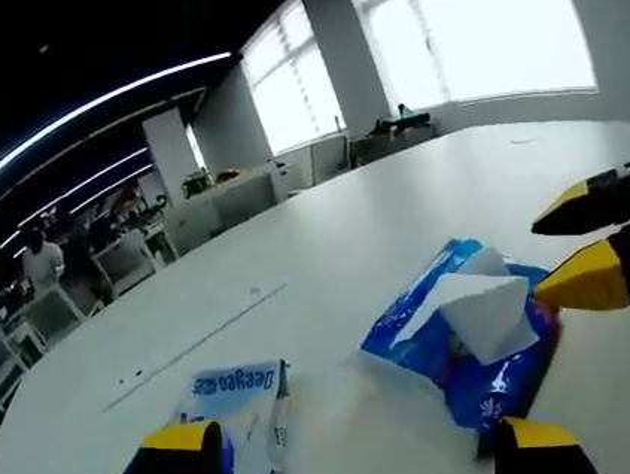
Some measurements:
**what is distance of pixel <495, 125> to the camera**
136 centimetres

**How far does pixel <495, 125> sit from pixel <224, 418>?**
169 centimetres

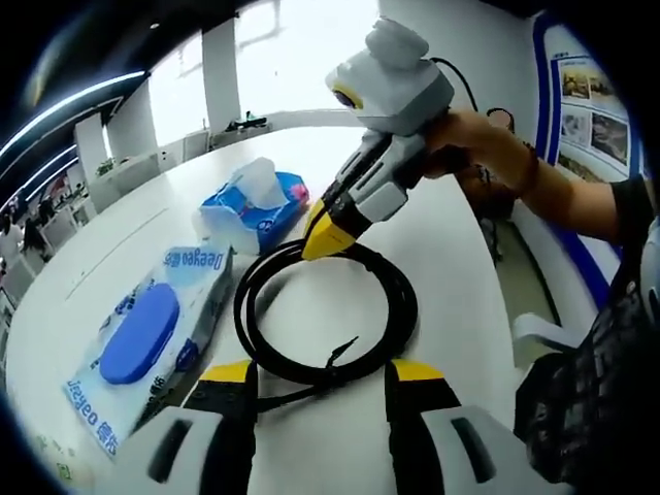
**what is distance of pixel <348, 281> to the camera**
19 centimetres

**How far does pixel <369, 416> sit from pixel <223, 90>?**
299 centimetres

